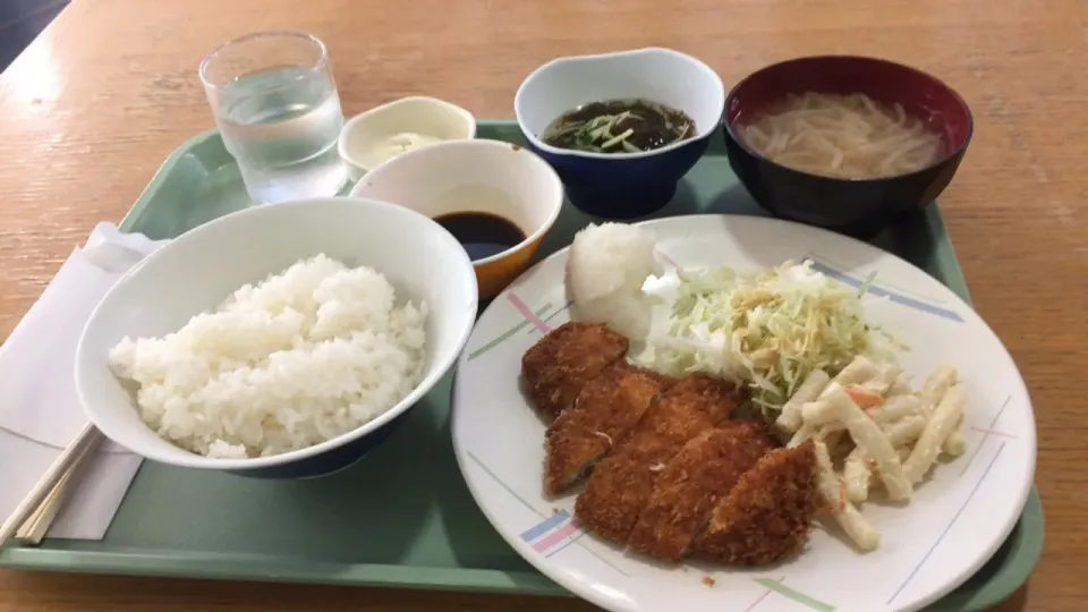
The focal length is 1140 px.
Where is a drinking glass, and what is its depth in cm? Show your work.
Location: (278, 113)
Edge pixels: (251, 34), (307, 195)
Apparent size = sqrt((307 - 251)**2 + (195 - 34)**2) = 170 px
Physical size ~ 8.3 cm
Depth = focal length * physical size / apparent size = 1140 * 8.3 / 170 = 55.7 cm
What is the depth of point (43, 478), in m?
0.417
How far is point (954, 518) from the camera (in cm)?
38.1
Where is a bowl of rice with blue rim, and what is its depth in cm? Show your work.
Location: (277, 338)
Edge pixels: (79, 396), (474, 277)
Apparent size = sqrt((474 - 79)**2 + (396 - 277)**2) = 413 px
Physical size ~ 15.4 cm
Depth = focal length * physical size / apparent size = 1140 * 15.4 / 413 = 42.5 cm
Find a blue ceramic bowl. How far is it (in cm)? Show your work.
Location: (252, 262)
Edge pixels: (75, 367), (466, 258)
Apparent size = sqrt((466 - 75)**2 + (367 - 258)**2) = 406 px
Physical size ~ 15.9 cm
Depth = focal length * physical size / apparent size = 1140 * 15.9 / 406 = 44.6 cm
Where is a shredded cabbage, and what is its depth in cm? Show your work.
Location: (762, 329)
Edge pixels: (655, 324), (902, 347)
Apparent size = sqrt((902 - 655)**2 + (347 - 324)**2) = 248 px
Physical size ~ 9.7 cm
Depth = focal length * physical size / apparent size = 1140 * 9.7 / 248 = 44.6 cm
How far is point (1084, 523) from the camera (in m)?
0.396
